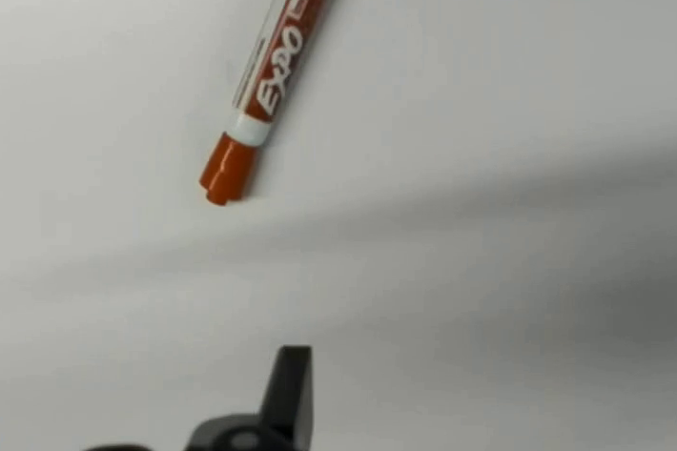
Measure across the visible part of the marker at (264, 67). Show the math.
Physical size ≈ 1.9 cm
Opposite edges: (248, 60), (295, 81)
Size in the image = √((295 − 248)² + (81 − 60)²) = 51 px
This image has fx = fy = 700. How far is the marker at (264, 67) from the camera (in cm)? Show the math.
Depth = focal length × physical size ÷ size in the image = 700 × 1.9 ÷ 51 = 26.1 cm
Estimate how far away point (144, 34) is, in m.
0.269
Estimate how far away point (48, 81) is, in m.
0.275
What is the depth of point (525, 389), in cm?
33.1
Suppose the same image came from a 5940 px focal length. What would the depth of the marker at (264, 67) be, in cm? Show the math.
Depth = focal length × physical size ÷ size in the image = 5940 × 1.9 ÷ 51 = 221.3 cm
